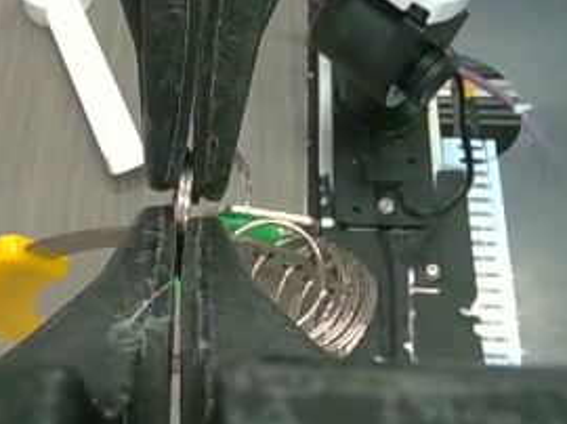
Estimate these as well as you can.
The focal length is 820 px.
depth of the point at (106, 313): 94 millimeters
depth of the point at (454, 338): 559 millimeters
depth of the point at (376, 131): 605 millimeters
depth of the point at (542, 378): 38 millimeters
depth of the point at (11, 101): 619 millimeters
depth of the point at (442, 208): 590 millimeters
